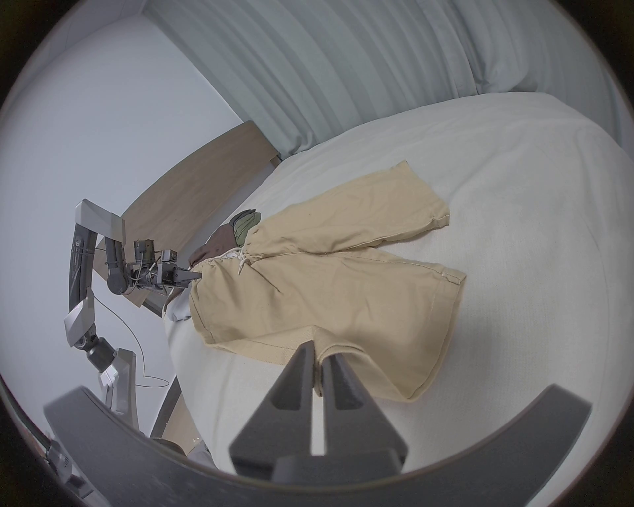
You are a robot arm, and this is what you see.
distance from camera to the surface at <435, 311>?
Around 13.4 cm.
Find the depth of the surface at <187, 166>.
Roughly 84.3 cm from the viewpoint.
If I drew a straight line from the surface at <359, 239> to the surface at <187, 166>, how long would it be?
That's roughly 119.2 cm.
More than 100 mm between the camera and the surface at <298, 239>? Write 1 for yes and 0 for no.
1
